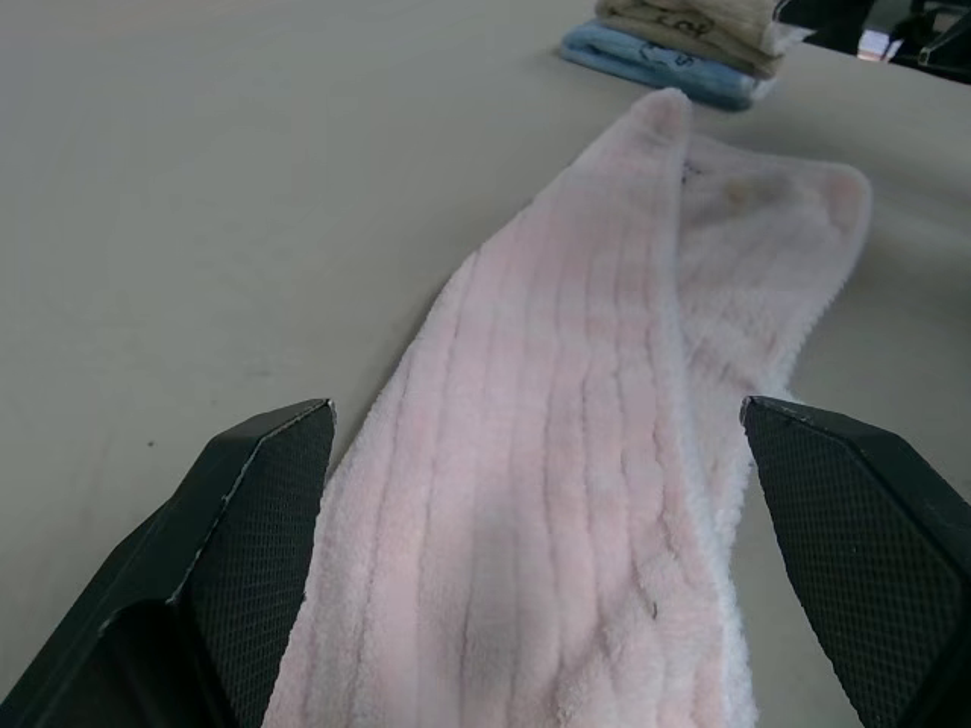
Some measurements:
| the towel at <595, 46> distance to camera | 0.497 m. |
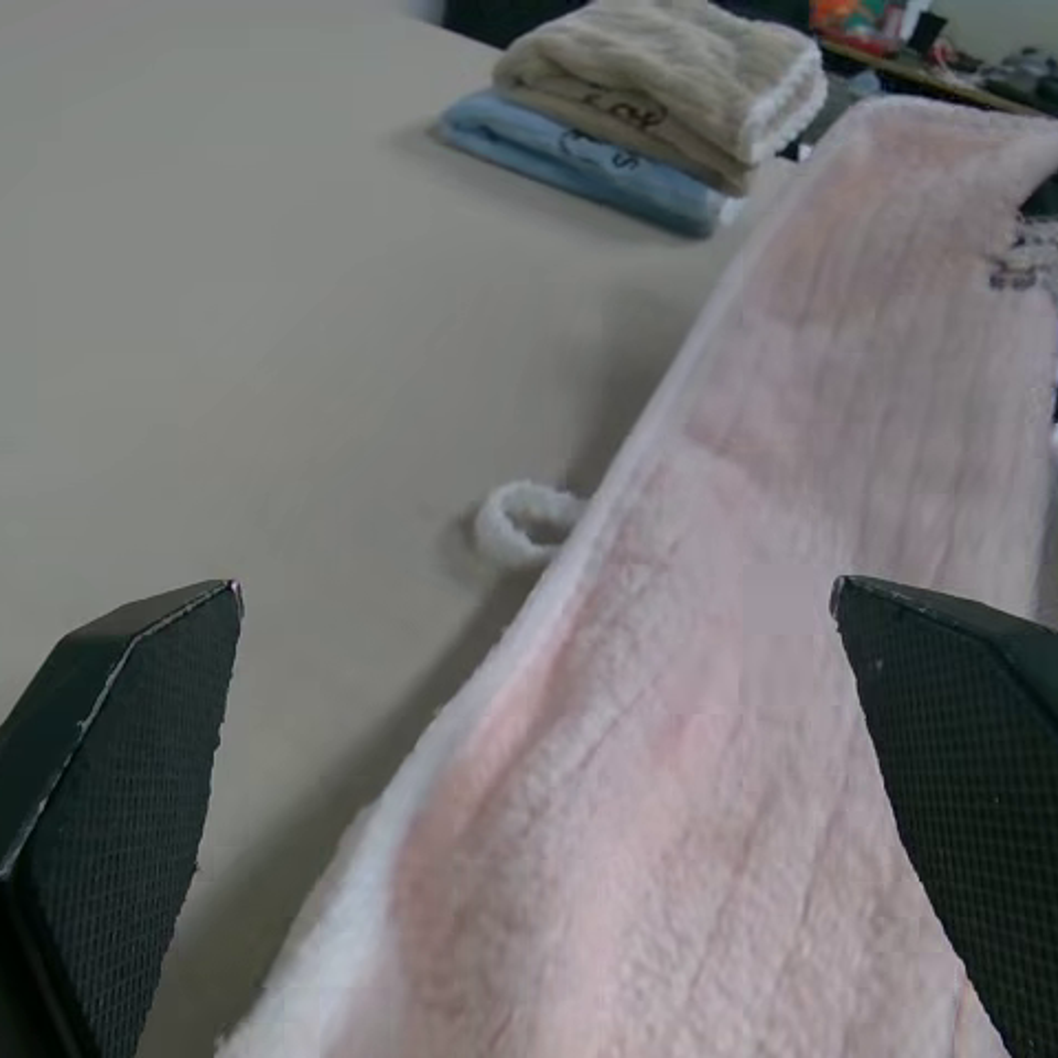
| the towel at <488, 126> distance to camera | 0.486 m. |
